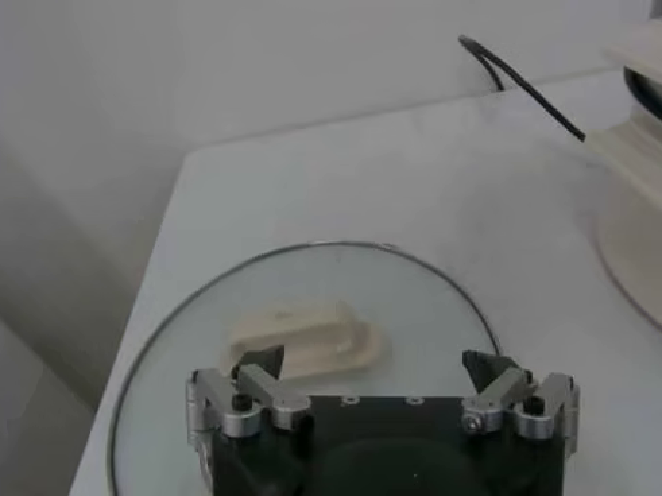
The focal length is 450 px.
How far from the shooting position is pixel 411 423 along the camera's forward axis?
146 mm

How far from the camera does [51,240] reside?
658 mm

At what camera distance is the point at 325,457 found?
0.422ft

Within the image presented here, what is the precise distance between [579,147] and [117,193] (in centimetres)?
58.7

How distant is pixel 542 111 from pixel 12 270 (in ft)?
2.55

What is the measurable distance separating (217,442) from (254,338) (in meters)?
0.13

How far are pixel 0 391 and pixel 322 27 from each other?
0.58 m

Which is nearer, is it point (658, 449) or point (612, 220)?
point (658, 449)

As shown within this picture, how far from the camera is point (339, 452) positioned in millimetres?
130

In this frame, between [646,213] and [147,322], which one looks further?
[147,322]

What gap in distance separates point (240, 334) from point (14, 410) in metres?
0.46

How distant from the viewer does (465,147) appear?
0.51 meters

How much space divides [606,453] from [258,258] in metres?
0.30

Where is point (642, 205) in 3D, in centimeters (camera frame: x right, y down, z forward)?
(20.2, -2.8, 27.8)

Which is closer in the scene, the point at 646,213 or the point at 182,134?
the point at 646,213

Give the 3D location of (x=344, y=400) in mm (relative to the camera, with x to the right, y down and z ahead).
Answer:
(5, 55, 159)

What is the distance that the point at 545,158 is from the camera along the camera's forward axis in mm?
471

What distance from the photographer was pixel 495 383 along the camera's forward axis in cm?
16.8

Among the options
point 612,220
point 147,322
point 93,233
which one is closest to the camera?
point 612,220

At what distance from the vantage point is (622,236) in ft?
1.02

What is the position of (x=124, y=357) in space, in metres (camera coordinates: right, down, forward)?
(-0.165, 0.088, 0.361)

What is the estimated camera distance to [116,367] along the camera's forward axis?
35.5cm

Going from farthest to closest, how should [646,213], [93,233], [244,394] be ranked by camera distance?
[93,233], [646,213], [244,394]
